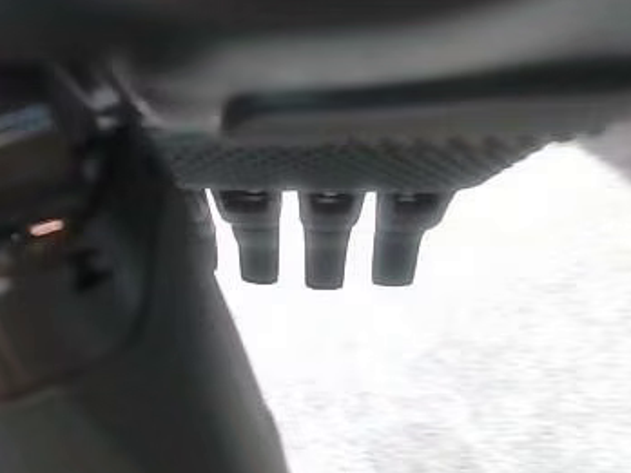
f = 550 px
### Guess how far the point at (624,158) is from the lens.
71.7 centimeters

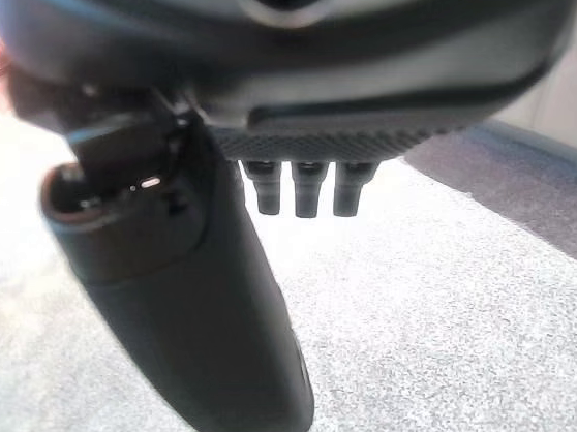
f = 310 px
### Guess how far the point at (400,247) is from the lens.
56.5 centimeters

